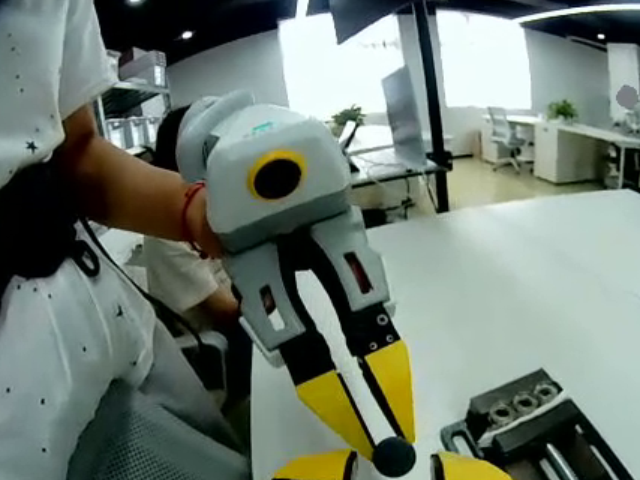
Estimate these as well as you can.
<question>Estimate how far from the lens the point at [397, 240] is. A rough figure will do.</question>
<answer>approx. 25 inches</answer>
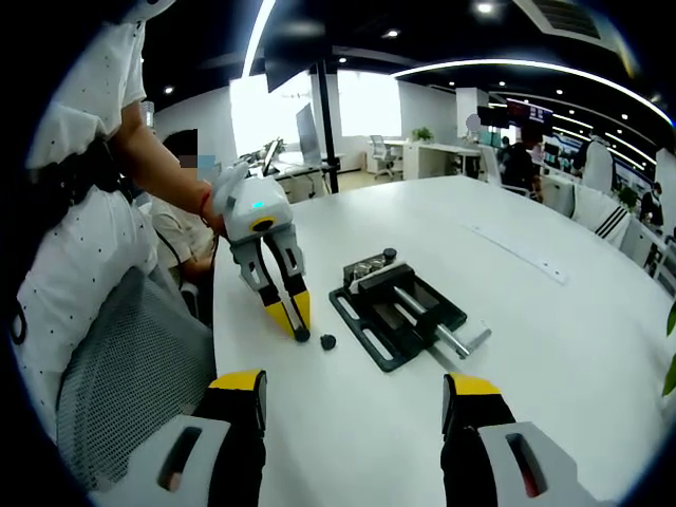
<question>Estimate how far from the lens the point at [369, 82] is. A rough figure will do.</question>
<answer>approx. 142 inches</answer>
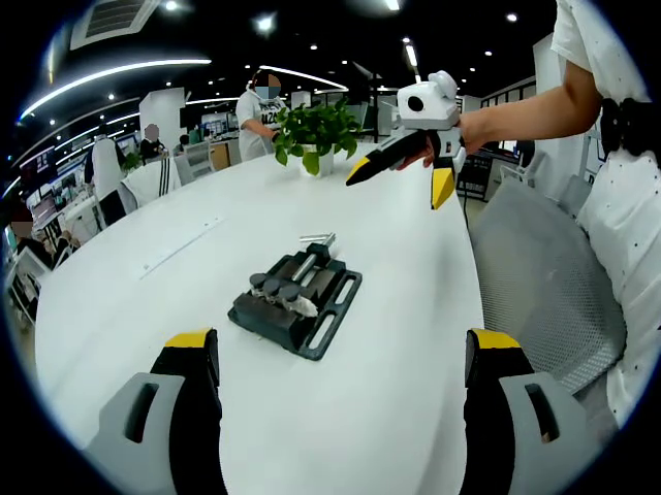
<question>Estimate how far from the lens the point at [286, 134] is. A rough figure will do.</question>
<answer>approx. 29 inches</answer>
